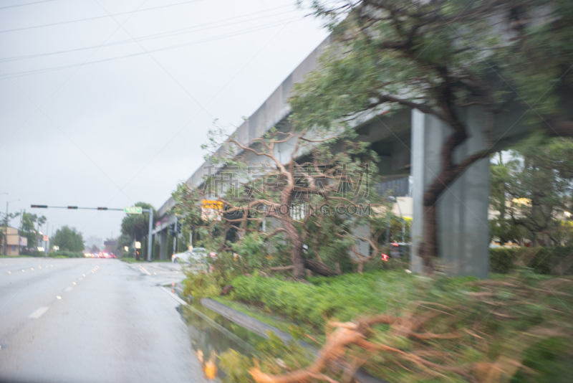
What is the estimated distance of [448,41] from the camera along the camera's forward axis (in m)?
6.77

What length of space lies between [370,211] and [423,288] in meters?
7.91

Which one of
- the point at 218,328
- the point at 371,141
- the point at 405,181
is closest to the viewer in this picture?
the point at 218,328

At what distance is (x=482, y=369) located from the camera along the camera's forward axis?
371cm

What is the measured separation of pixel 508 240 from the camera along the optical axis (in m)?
22.8

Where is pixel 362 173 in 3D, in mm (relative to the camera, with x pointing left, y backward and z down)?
(-2187, -12781, -503)

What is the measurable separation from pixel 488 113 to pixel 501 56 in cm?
122

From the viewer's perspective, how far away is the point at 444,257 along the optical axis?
9.85 meters

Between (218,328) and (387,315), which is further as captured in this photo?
(218,328)

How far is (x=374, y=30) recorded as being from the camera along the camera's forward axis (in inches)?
291

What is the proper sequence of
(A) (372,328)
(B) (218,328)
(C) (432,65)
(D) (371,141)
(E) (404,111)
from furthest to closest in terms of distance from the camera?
(D) (371,141) > (E) (404,111) > (B) (218,328) > (C) (432,65) > (A) (372,328)

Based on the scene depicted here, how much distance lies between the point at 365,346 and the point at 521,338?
1.45 metres

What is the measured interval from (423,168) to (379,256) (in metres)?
4.05

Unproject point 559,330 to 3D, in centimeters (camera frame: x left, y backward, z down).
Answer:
(-229, -374, 116)

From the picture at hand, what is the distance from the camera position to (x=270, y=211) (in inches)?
480

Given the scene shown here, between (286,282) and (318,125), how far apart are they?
3665 millimetres

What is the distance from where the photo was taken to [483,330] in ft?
14.6

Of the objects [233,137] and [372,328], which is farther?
[233,137]

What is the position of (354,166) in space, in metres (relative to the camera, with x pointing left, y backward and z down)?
(-1.86, -12.23, -0.68)

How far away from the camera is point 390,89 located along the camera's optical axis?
26.7 feet

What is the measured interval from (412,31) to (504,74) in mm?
1602

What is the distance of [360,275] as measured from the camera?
1142 centimetres

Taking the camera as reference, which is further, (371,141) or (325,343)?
(371,141)
